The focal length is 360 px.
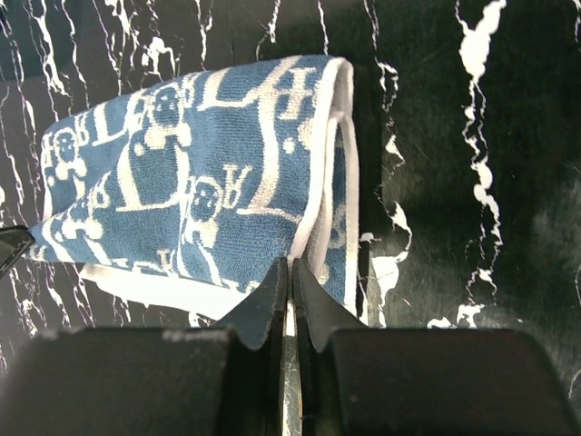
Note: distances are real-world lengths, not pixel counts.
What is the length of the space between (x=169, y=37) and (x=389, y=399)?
0.247m

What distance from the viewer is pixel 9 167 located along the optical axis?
371 millimetres

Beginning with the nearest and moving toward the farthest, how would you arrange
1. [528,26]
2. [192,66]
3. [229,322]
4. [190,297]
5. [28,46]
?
[229,322] → [528,26] → [192,66] → [190,297] → [28,46]

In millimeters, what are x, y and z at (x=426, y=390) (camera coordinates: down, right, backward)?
(15, 12, -31)

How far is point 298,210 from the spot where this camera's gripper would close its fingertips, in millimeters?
28

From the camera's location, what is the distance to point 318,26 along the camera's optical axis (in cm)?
17.3

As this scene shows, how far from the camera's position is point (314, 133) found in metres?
0.154

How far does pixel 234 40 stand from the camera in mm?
199

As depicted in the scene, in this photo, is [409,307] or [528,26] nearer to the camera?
[528,26]

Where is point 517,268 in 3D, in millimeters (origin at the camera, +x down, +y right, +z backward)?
(20, 96, -152)

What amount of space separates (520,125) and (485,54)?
0.032 meters

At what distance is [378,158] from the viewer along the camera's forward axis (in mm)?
172

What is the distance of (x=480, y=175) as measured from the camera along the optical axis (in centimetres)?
15.1

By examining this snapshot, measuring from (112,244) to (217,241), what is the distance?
10.3cm

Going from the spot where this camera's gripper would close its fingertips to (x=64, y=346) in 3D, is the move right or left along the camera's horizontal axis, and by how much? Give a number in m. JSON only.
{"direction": "left", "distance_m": 0.020}

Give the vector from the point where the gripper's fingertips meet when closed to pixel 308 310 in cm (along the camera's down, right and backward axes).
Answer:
(0.3, 0.5, 5.8)

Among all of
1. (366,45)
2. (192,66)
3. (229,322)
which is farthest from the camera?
(192,66)

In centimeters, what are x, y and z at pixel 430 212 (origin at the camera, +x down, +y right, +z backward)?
(-0.5, 6.4, -16.5)

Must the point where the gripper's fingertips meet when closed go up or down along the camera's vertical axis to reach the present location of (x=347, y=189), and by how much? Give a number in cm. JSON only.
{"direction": "up", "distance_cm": 3.5}

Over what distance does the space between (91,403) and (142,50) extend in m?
0.258

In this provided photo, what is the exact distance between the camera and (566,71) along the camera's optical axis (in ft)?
0.426

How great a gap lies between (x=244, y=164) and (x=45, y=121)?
250 mm

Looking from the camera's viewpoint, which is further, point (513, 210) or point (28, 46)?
point (28, 46)

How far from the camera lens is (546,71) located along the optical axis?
0.435 feet

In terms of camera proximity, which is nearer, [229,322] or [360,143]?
[229,322]

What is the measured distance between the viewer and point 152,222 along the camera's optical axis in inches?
9.05

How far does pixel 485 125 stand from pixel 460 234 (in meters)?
0.048
